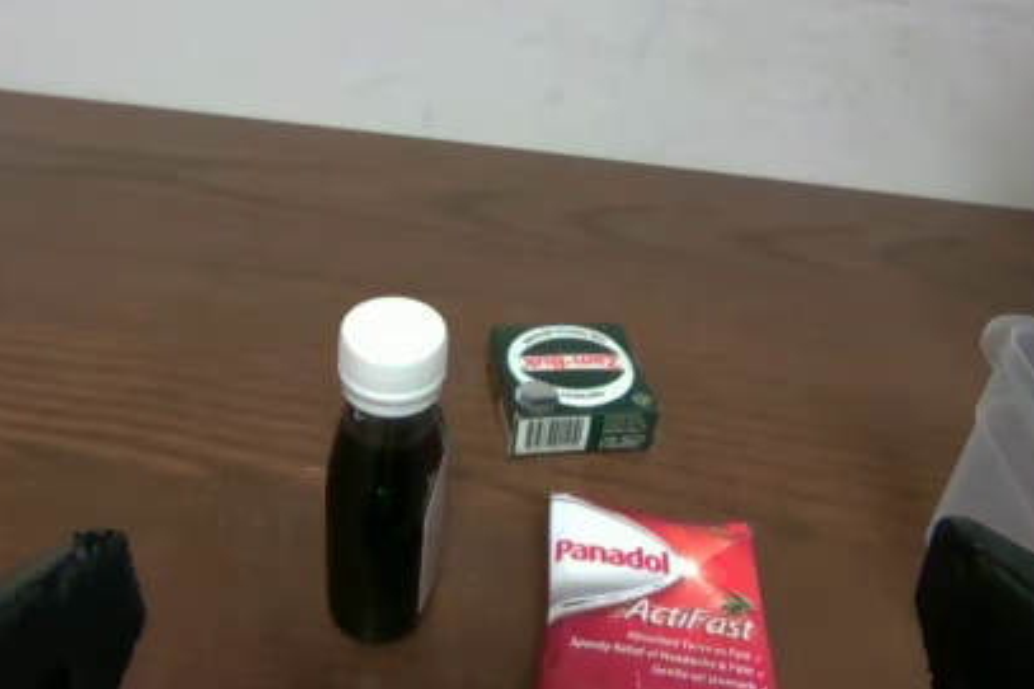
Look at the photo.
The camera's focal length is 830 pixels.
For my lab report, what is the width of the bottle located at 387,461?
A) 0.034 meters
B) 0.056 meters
A)
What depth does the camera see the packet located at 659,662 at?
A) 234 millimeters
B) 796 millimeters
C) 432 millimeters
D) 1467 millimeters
A)
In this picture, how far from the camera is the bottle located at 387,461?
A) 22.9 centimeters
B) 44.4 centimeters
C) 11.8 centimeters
A)
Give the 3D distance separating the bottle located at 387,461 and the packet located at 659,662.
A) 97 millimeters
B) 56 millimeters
A)
